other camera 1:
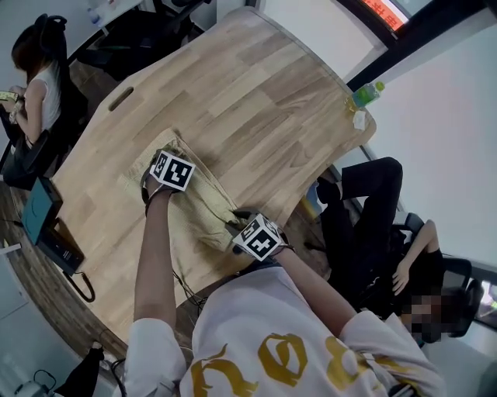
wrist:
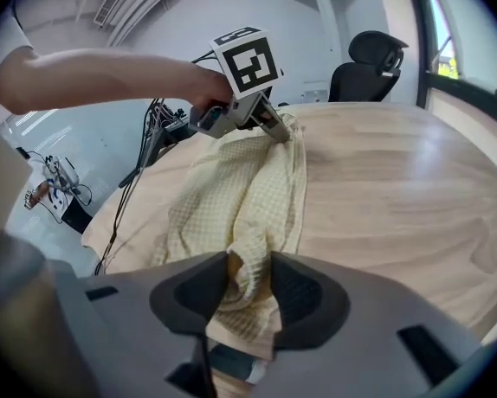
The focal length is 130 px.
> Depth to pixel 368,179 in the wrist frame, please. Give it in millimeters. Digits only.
133
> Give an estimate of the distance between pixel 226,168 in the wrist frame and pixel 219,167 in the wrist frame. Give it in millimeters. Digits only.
15
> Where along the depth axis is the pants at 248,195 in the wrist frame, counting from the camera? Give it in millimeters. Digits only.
165
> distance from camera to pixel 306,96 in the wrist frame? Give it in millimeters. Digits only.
1225
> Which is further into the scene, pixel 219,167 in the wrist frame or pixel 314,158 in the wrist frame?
pixel 219,167 in the wrist frame
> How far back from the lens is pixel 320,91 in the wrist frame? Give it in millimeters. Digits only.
1161
